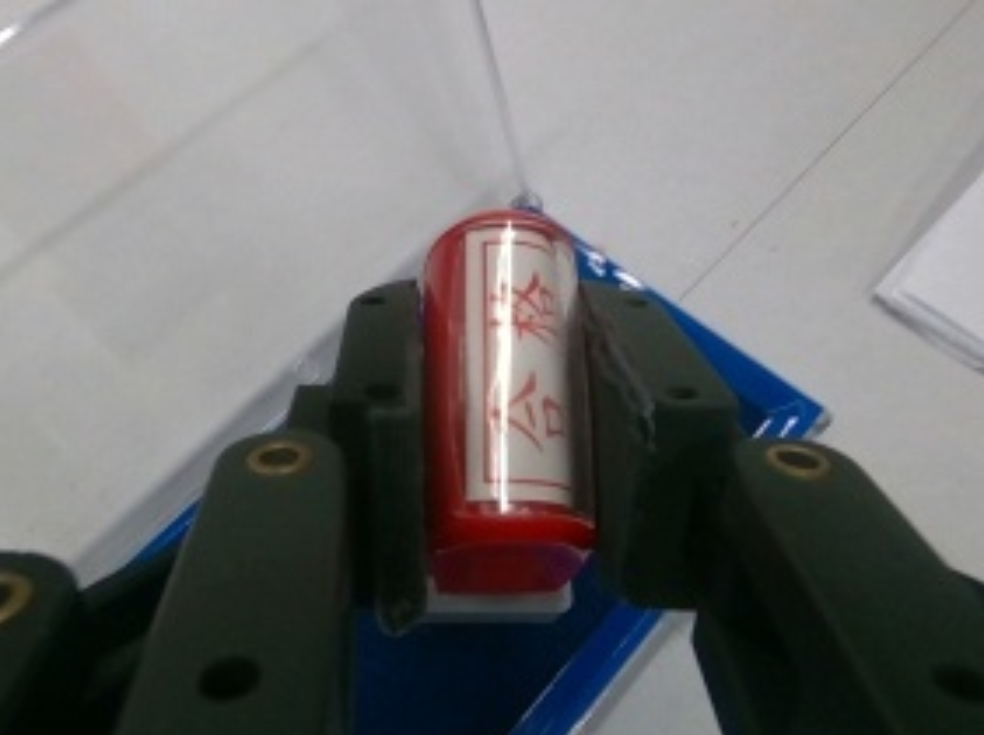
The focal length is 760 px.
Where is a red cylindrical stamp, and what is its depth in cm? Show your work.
Location: (502, 348)
Edge pixels: (501, 211), (512, 589)
Apparent span = √((512 - 501)² + (589 - 211)²) = 378 px
Actual span ≈ 5.3 cm
Distance from the camera = focal length · actual span / apparent span = 760 · 5.3 / 378 = 10.7 cm
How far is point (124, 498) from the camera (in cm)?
17.0
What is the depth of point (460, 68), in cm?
22.3
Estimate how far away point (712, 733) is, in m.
0.148
